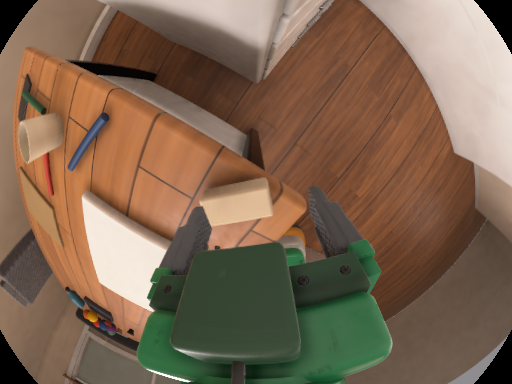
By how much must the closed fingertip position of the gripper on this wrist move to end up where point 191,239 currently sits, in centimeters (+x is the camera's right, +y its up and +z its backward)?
(-4.7, -1.7, 4.2)

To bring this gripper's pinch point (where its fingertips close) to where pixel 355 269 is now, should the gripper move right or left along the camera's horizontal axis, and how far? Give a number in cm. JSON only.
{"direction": "right", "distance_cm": 3.9}

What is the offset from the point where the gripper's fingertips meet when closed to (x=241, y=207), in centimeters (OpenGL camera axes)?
(-1.7, -0.1, -3.6)

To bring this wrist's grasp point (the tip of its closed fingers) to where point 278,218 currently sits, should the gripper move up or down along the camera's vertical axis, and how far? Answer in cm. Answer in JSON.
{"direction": "down", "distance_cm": 2.0}

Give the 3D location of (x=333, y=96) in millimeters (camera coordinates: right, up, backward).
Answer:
(437, 539, -821)

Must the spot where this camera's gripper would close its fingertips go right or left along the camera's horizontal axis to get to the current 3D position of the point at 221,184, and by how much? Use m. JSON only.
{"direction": "left", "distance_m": 0.043}

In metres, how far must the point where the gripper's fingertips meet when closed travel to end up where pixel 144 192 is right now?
0.17

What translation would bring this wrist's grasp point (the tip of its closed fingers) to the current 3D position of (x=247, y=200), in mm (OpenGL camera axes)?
(-10, 7, -32)

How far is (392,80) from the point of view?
0.73 meters

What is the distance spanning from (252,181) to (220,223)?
0.06m

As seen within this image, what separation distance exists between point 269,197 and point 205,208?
0.07 m

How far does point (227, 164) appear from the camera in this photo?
19.9 cm

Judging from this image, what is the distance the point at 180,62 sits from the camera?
71.7cm

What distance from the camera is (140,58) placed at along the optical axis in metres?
0.67

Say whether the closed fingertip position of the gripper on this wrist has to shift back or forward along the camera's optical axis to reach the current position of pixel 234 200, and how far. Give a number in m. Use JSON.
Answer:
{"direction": "forward", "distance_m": 0.031}

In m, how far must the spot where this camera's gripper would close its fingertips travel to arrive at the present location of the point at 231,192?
0.04

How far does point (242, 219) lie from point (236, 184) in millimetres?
41

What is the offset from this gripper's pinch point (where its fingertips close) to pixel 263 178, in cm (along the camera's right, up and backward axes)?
(0.8, 3.2, -4.4)

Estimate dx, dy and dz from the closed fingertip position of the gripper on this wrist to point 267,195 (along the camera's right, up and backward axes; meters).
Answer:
(0.011, 0.012, -0.029)

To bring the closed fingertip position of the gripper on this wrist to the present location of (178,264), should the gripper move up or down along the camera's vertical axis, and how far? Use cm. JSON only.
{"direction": "down", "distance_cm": 2.8}
